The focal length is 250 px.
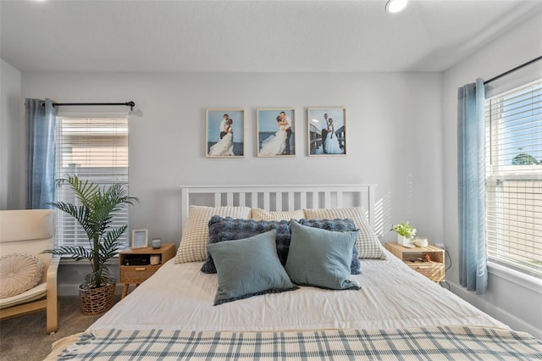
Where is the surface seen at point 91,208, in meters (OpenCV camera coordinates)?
(-1.67, 0.26, 2.30)

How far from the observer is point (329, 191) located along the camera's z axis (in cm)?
261

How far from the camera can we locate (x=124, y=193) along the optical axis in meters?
2.70

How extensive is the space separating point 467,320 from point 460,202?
1510 millimetres

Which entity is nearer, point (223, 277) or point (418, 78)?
point (223, 277)

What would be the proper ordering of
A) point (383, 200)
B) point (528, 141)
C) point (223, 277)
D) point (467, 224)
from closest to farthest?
1. point (223, 277)
2. point (528, 141)
3. point (467, 224)
4. point (383, 200)

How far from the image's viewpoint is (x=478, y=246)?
219 centimetres

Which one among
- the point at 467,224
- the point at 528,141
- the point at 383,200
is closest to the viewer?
the point at 528,141

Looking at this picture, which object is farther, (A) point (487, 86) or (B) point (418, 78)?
(B) point (418, 78)

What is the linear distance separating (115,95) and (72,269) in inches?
76.7

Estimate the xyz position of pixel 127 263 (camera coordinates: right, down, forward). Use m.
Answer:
(-1.38, 0.79, 2.38)

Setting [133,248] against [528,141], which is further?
[133,248]

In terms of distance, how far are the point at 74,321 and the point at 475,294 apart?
366cm

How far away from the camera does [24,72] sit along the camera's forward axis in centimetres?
269

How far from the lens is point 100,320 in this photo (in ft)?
3.87

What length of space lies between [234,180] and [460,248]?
90.4 inches

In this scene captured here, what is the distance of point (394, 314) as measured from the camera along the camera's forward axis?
1.21 m

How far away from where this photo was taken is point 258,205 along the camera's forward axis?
8.77 feet

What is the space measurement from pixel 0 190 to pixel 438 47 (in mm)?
4447

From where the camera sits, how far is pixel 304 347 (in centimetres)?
96

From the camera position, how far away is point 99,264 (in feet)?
7.79

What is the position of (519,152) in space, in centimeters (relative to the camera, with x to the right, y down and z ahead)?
(199, -22, 198)

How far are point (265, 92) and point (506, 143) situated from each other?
7.32 ft
